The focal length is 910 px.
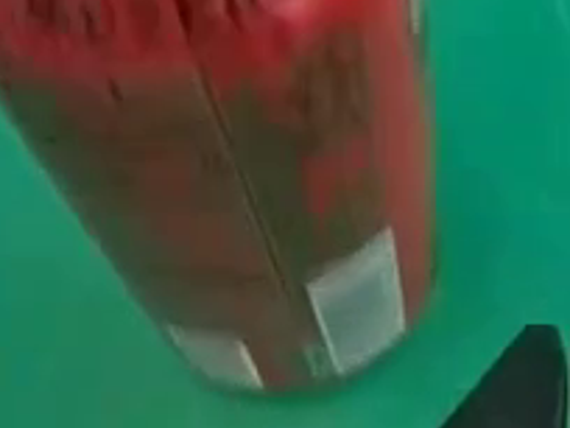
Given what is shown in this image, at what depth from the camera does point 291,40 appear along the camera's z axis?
110 millimetres

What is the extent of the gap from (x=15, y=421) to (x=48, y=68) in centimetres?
11.9

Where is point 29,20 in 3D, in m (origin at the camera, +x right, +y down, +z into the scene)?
(-0.027, -0.021, 0.107)

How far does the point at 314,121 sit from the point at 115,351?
0.357 ft

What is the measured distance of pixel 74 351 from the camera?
216mm

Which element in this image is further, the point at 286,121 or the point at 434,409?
the point at 434,409

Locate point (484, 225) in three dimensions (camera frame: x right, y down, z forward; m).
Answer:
(0.048, 0.003, 0.214)

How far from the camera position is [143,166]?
0.123 meters

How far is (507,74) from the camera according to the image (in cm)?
23.7

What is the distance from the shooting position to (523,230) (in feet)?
0.692

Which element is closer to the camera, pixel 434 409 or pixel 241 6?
pixel 241 6

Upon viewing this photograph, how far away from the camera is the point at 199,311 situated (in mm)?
160

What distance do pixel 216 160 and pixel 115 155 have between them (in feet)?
0.040

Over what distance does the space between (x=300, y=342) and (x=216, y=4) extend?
0.082 meters

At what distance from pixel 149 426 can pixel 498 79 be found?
12.1cm

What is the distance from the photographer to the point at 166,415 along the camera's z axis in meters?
0.203

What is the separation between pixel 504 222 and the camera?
0.213 m

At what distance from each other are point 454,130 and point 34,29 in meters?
0.141

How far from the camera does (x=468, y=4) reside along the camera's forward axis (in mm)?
251

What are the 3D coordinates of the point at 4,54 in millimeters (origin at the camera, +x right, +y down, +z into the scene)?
(-30, -18, 111)
